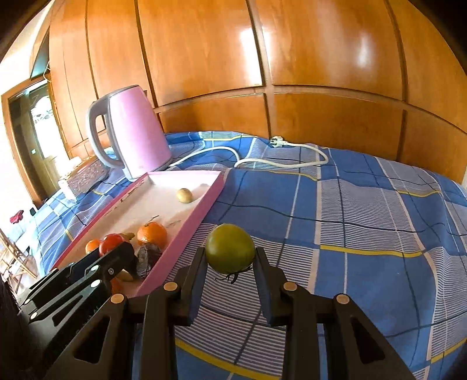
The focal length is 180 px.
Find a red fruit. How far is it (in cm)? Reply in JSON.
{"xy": [111, 240], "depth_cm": 13.4}
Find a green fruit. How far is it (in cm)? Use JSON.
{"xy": [231, 250], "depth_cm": 10.5}
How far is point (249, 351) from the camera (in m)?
0.111
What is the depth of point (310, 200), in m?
0.261
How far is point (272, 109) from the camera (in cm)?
41.7
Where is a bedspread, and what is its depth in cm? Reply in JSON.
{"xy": [375, 230], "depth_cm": 18.8}
